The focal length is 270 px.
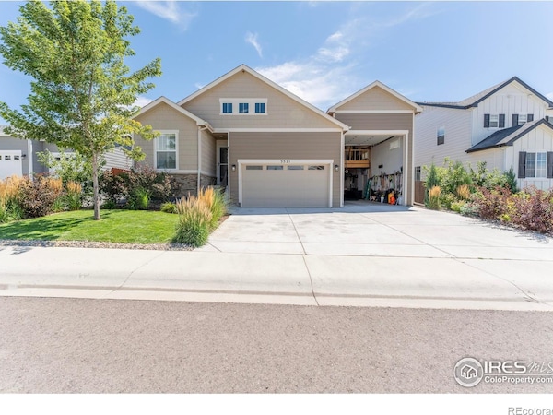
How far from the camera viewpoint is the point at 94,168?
8.87 meters

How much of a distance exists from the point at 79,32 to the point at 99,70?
40.5 inches

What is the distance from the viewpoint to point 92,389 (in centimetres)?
221

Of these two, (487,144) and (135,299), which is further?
(487,144)

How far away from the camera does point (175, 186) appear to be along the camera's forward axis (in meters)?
12.8

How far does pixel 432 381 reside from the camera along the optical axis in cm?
239

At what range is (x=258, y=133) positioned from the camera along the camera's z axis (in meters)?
15.3

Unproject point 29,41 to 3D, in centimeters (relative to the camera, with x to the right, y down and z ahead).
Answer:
(-632, -424, 677)

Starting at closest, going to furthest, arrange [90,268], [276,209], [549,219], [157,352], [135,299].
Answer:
1. [157,352]
2. [135,299]
3. [90,268]
4. [549,219]
5. [276,209]

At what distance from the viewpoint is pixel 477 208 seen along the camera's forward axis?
1218 cm

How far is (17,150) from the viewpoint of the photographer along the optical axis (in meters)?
21.4

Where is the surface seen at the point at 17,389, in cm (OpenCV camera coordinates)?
(-213, 150, 218)

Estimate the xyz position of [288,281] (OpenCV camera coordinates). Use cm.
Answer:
(20, 125, 456)

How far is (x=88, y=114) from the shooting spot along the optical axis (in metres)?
8.02

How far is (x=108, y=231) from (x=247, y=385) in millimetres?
6953

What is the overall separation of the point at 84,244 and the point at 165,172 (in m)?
6.95

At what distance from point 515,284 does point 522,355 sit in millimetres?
2375

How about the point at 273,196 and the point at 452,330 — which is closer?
the point at 452,330

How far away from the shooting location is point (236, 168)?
15.3 meters

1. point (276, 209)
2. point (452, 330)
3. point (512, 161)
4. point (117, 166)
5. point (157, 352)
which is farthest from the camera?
point (117, 166)

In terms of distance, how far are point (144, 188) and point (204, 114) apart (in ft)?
19.1

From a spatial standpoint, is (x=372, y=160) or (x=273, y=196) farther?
(x=372, y=160)

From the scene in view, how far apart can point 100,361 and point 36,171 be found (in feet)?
89.0
